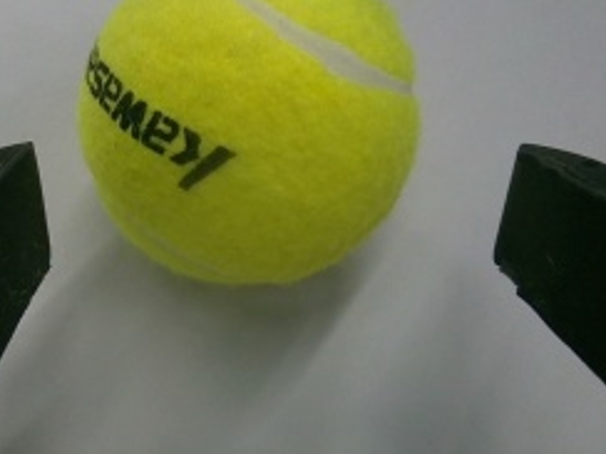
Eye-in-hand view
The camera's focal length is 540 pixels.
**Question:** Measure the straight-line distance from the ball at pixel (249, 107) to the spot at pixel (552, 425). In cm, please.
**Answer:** 10.7

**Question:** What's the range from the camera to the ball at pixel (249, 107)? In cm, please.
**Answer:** 7.9

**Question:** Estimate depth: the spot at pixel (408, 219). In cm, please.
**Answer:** 14.9

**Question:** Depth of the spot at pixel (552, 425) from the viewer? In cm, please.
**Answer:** 13.4

